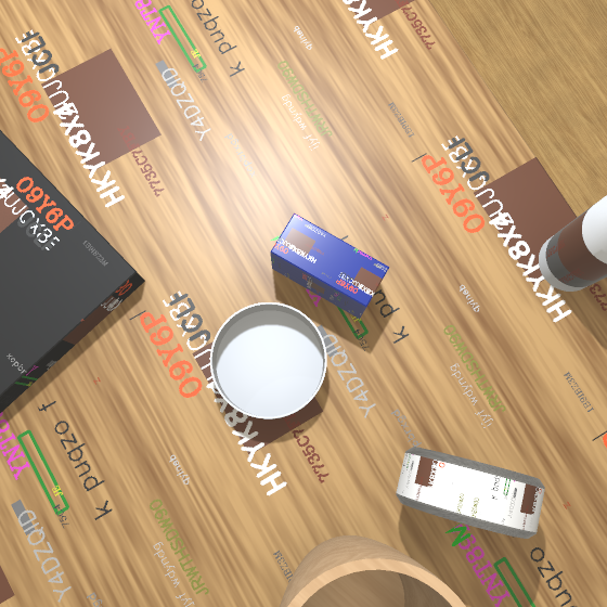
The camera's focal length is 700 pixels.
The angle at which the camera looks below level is 79 deg.
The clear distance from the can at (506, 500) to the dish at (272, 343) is 7 cm.
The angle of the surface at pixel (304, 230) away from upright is 90 deg.
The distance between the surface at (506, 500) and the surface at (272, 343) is 18 cm.
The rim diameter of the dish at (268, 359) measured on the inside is 7 cm.
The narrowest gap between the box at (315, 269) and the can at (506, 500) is 9 cm.
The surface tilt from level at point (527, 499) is 35 deg.
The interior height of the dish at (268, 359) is 2 cm.
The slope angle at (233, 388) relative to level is 0 deg.
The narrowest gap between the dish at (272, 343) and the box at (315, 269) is 2 cm.
